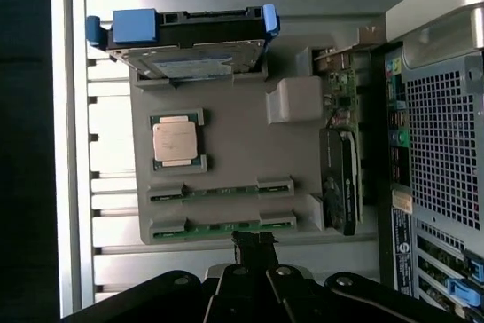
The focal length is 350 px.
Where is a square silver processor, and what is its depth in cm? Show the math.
Pixel: (175, 145)
Edge pixels: (173, 122), (176, 165)
Span in pixels = √((176 − 173)² + (165 − 122)²) = 43 px
Actual span ≈ 4.4 cm
Distance from the camera = focal length × actual span ÷ span in pixels = 350 × 4.4 ÷ 43 = 35.8 cm
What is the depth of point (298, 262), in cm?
37.0
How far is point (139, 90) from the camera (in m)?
0.36
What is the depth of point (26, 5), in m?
1.22
